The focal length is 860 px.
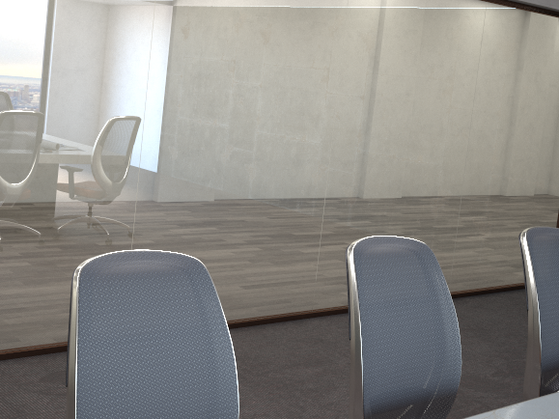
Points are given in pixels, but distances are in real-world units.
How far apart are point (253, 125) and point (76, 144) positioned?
4.14ft

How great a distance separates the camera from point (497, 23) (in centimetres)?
693

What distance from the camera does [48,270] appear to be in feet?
15.2

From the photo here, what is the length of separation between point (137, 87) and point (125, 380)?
2.99m

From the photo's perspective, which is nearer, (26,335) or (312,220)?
(26,335)

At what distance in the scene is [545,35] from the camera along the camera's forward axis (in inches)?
292

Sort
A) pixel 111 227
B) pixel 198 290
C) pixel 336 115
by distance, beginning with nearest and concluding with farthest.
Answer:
1. pixel 198 290
2. pixel 111 227
3. pixel 336 115

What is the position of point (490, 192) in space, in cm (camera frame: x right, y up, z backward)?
(175, 15, -729)

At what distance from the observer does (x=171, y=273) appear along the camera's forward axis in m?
2.18

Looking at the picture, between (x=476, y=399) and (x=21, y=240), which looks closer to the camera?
(x=21, y=240)

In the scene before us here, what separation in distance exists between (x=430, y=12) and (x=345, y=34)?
0.91 m

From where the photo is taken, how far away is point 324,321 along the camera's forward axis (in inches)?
237

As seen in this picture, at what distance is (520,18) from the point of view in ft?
23.4

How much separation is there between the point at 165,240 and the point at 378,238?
2.51 m

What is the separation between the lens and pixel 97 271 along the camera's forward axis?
6.73ft

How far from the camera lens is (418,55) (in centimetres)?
635

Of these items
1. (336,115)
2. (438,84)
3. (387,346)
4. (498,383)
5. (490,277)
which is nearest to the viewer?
(387,346)

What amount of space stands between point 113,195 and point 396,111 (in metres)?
2.42

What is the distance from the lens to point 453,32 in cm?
658

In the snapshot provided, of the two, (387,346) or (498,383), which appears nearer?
(387,346)

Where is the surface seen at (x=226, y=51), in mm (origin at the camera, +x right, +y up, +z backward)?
(-322, 960, -5151)

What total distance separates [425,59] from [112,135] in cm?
272

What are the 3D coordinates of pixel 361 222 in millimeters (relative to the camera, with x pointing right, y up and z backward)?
(589, -90, -6273)
